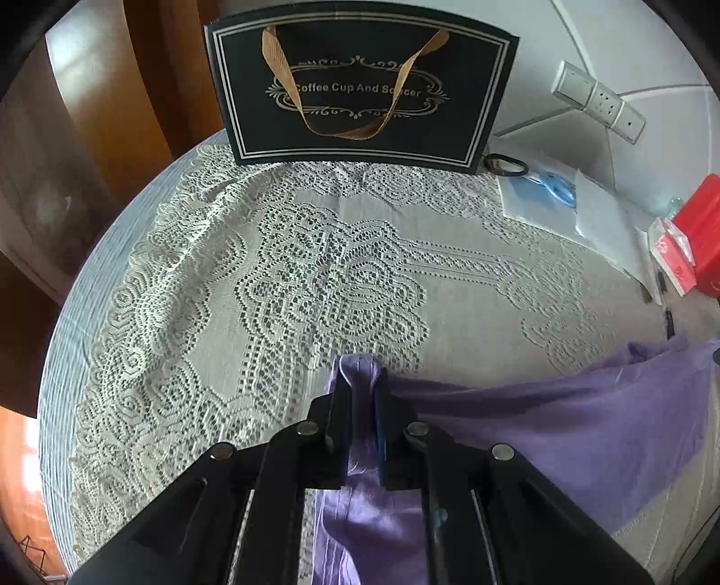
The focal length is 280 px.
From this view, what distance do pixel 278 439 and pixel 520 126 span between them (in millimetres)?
628

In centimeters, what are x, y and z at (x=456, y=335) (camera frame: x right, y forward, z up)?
(7.0, 19.3, -2.3)

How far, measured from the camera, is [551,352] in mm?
188

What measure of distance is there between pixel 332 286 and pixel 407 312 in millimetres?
59

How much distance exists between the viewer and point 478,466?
6.2 cm

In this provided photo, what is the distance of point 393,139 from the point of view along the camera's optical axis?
0.246 metres

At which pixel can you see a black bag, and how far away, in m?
(360, 90), 0.196 m

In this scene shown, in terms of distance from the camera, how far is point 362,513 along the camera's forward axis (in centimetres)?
12.6

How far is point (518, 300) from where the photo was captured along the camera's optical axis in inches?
8.20

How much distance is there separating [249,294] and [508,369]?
20.5 cm

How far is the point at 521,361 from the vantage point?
184mm

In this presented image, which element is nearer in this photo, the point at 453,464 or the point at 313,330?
the point at 453,464

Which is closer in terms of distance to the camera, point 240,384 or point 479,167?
point 240,384

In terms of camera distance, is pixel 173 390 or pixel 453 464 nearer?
pixel 453 464

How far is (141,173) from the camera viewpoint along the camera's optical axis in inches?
16.68

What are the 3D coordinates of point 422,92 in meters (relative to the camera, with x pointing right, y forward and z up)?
(0.058, 0.194, 0.195)

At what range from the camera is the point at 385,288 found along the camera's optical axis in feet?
0.682

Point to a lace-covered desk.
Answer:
[472, 279]

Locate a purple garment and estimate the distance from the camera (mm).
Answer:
[562, 432], 144 mm

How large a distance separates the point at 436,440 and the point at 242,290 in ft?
0.595
